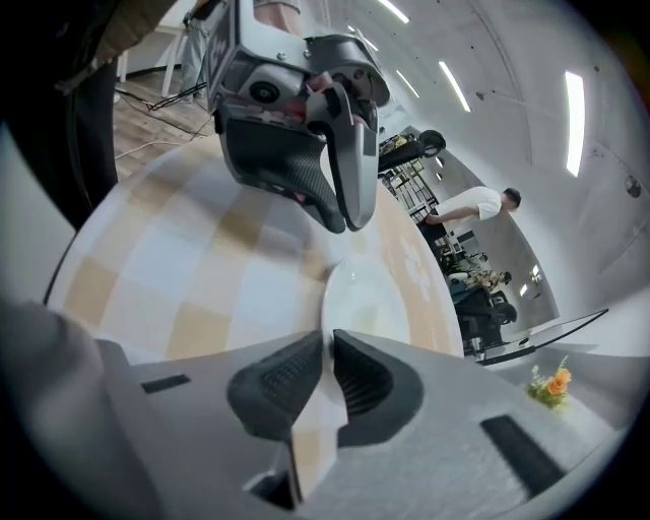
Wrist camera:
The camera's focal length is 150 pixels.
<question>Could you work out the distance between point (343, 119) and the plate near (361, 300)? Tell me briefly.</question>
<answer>Roughly 6.2 inches in a straight line.</answer>
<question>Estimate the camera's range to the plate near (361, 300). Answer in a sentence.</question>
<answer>It's roughly 6.1 inches from the lens.</answer>
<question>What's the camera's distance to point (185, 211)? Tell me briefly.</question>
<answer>Depth: 3.1 inches.</answer>
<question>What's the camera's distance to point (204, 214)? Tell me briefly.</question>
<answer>Close to 3.5 inches.</answer>
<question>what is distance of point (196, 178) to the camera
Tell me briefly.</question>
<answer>3.6 inches from the camera.</answer>
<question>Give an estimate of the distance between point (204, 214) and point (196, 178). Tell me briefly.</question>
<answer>Looks like 1.4 inches.</answer>
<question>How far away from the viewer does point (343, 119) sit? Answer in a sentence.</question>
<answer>Point (343, 119) sits about 3.3 inches away.</answer>
